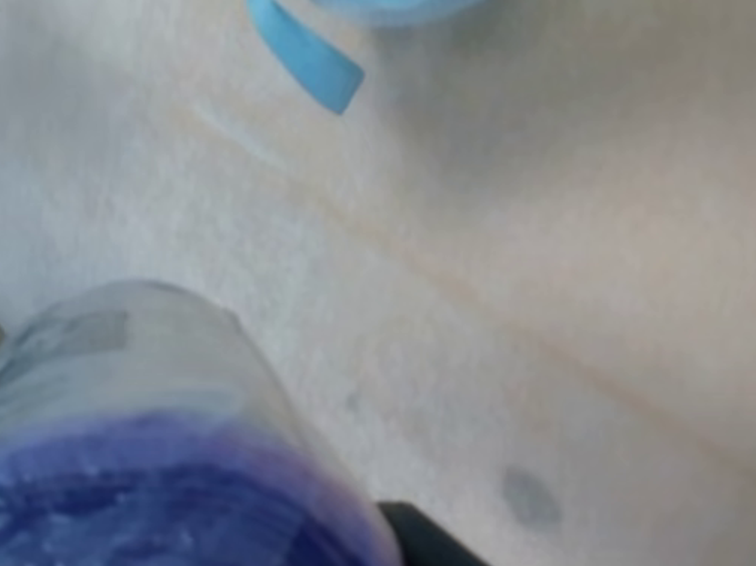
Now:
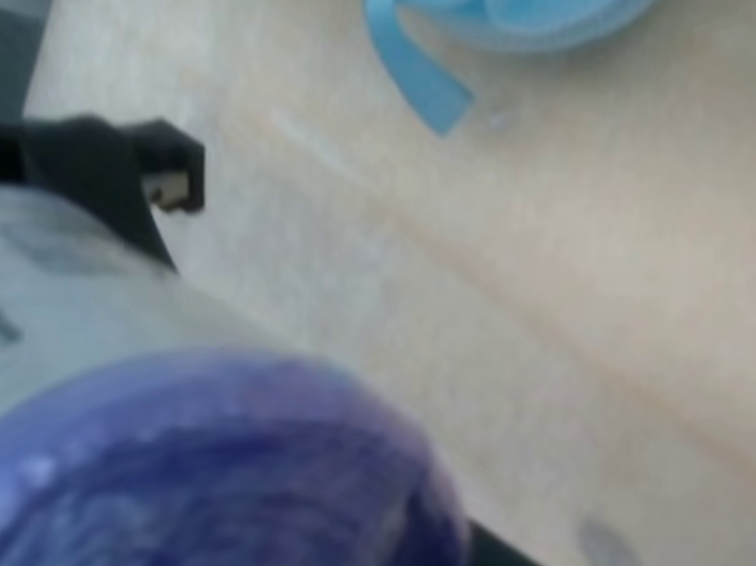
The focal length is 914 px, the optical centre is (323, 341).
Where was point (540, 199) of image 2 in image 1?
[442, 166]
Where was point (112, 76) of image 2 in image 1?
[44, 83]
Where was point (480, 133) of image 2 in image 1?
[384, 108]
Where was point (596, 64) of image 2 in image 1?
[481, 31]
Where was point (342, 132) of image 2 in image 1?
[260, 118]
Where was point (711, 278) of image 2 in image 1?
[597, 227]
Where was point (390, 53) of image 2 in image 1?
[274, 37]
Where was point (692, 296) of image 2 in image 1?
[582, 246]
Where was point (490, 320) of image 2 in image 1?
[408, 288]
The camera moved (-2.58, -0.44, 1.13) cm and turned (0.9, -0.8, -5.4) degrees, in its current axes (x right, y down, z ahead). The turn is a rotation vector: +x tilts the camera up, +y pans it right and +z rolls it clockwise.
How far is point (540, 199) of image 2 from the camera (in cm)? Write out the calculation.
In image 1: (442, 166)
Lens distortion: small
With the camera's turn undone = (442, 166) rotated by (-0.9, 0.8, 5.4) degrees = (470, 193)
Disparity in x = 470 - 540 = -70 px
Pixels from centre = 470 - 323 = 147 px
Depth = (focal length × move right - pixels from centre × move ahead) / disparity = (914 × (-2.58) - 147 × 1.13) / (-70) = (-2358.12 - 166.11) / (-70) = -2524.23 / (-70) = 36.1 cm
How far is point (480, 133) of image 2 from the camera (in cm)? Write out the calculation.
In image 1: (384, 108)
Lens distortion: small
With the camera's turn undone = (384, 108) rotated by (-0.9, 0.8, 5.4) degrees = (417, 130)
Disparity in x = 417 - 480 = -63 px
Pixels from centre = 417 - 323 = 94 px
Depth = (focal length × move right - pixels from centre × move ahead) / disparity = (914 × (-2.58) - 94 × 1.13) / (-63) = (-2358.12 - 106.22) / (-63) = -2464.34 / (-63) = 39.1 cm
